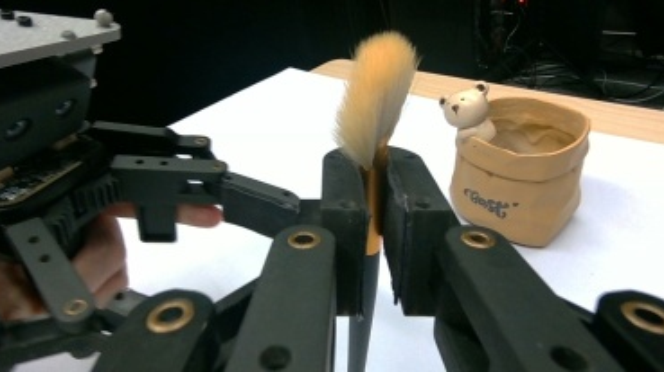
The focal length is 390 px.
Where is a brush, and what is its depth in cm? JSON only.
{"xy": [380, 79], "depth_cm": 8.9}
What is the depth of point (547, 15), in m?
1.722
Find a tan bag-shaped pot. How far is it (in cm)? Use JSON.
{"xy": [515, 186], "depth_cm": 23.4}
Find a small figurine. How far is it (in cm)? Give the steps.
Location: (465, 106)
Opposite edges: (445, 117), (488, 110)
Apparent span = √((488 − 445)² + (117 − 110)²) = 44 px
Real span ≈ 2.5 cm
Depth = focal length × real span / apparent span = 390 × 2.5 / 44 = 22.2 cm
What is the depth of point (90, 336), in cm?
11.3
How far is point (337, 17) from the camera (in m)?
1.517
